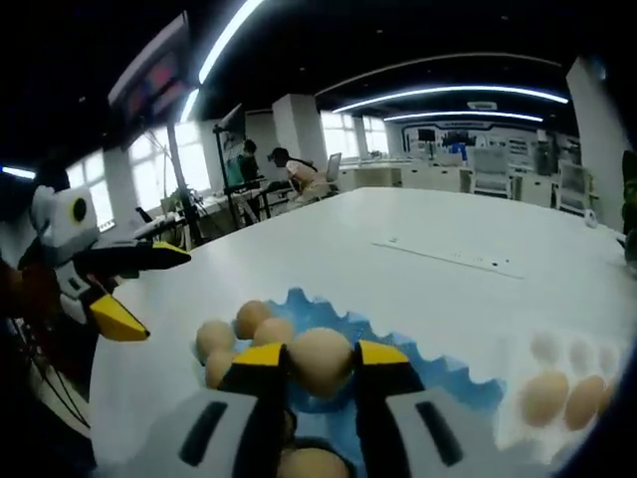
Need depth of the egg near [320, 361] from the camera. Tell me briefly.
Approximately 10.1cm.
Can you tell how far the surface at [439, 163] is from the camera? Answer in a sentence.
It's about 205.6cm away.
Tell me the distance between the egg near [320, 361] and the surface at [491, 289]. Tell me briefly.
Looks like 24.5cm.
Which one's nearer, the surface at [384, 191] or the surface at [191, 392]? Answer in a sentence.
The nearer one is the surface at [191, 392].
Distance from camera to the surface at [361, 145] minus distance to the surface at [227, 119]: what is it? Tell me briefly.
401.5cm behind.
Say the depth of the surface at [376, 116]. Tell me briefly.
530.6cm or so.
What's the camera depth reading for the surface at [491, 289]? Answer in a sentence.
Its depth is about 20.3cm.
